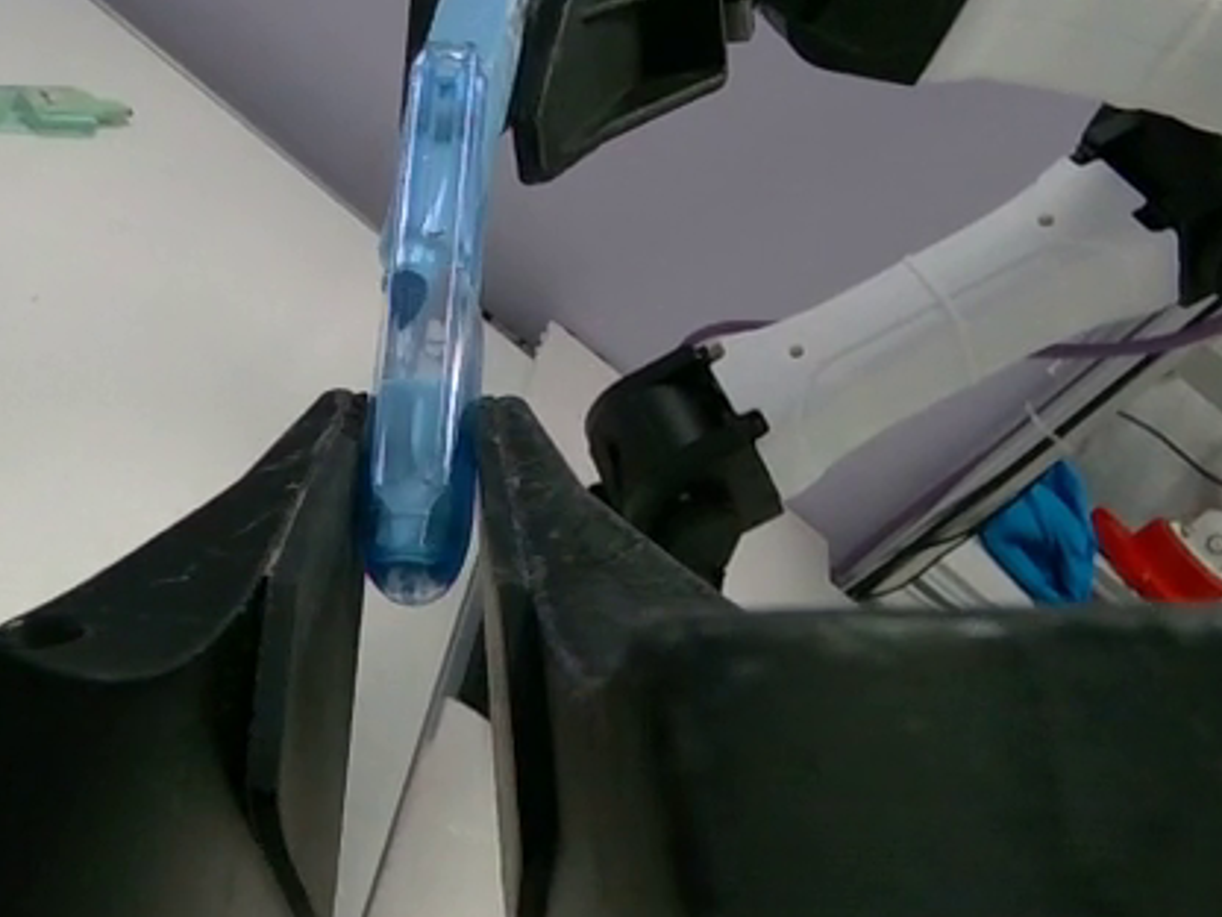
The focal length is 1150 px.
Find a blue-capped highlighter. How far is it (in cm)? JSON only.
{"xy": [421, 457], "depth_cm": 13.4}
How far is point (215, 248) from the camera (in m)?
0.633
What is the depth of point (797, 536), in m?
0.840
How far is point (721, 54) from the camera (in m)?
0.240
